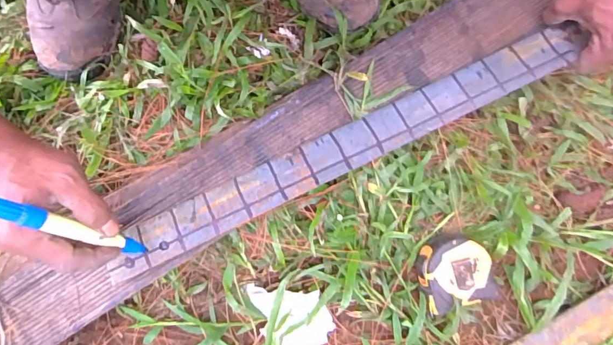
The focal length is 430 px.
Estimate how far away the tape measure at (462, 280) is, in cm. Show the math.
Opposite edges: (443, 234), (466, 306)
Physical span ≈ 8.6 cm
Apparent span = √((466 − 443)² + (306 − 234)²) = 76 px
Depth = focal length × physical span ÷ apparent span = 430 × 8.6 ÷ 76 = 48.7 cm
